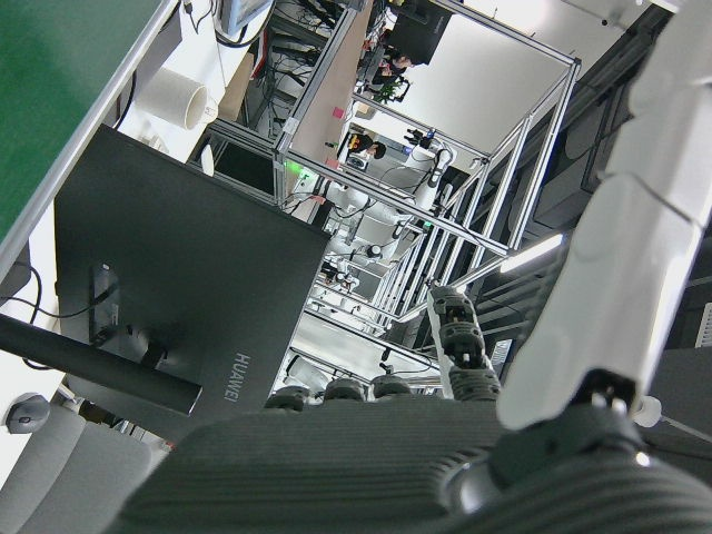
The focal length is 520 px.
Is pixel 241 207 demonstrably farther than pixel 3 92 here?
Yes

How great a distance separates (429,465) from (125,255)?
23.80 inches

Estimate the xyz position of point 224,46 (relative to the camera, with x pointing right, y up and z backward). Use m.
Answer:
(-0.296, 0.499, -1.144)

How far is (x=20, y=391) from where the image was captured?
923 mm

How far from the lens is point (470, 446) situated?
88 mm

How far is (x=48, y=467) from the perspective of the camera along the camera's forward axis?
5.090ft

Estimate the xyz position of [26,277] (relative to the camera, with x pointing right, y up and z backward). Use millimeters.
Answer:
(-466, -9, -722)

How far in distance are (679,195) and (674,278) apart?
0.49 inches

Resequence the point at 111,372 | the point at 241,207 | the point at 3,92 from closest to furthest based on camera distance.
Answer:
the point at 3,92 < the point at 241,207 < the point at 111,372

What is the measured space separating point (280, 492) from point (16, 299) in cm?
74.4

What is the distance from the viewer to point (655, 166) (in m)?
0.08

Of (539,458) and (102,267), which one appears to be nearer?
(539,458)

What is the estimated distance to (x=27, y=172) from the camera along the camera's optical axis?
0.24 meters

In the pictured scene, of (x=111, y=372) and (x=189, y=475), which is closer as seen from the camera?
(x=189, y=475)

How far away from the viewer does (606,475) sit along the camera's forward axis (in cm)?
6.6

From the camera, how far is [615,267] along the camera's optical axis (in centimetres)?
7.6

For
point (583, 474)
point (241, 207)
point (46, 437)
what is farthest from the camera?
point (46, 437)

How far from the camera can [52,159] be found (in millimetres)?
256

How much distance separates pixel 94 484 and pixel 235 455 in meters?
1.82

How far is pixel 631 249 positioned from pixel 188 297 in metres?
0.60

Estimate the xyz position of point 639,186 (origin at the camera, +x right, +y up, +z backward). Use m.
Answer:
(0.043, 0.013, -0.078)

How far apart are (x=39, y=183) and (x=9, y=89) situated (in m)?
0.05

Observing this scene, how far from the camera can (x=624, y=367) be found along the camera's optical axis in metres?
0.07
